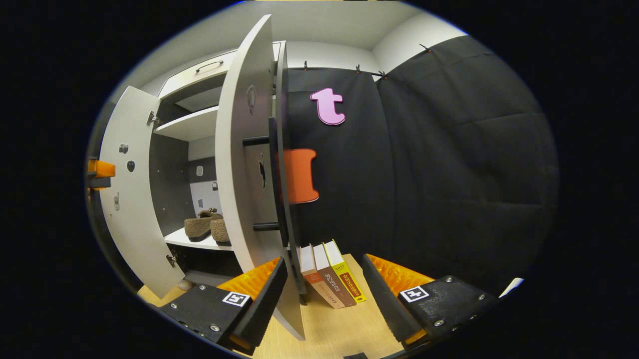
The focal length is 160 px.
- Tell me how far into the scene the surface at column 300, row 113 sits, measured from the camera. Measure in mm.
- 789 millimetres
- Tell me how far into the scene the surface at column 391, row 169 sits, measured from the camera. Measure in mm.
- 864 millimetres
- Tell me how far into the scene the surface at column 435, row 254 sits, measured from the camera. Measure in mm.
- 600 millimetres
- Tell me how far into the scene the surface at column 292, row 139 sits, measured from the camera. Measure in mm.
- 782 millimetres
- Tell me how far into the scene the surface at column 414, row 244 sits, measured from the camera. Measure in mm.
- 741 millimetres
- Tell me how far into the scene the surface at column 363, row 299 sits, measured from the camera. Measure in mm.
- 412 millimetres
